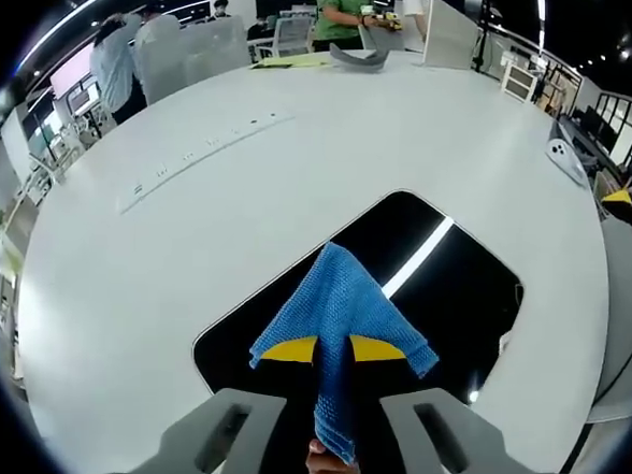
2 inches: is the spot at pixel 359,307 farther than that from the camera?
yes

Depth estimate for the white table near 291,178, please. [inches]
8.9 inches

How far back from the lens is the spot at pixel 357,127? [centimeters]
29.0 centimeters

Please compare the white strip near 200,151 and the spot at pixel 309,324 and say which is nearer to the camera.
the spot at pixel 309,324

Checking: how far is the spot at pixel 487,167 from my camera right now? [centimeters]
24.0 centimeters

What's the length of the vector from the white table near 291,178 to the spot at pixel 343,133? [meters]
0.112 meters

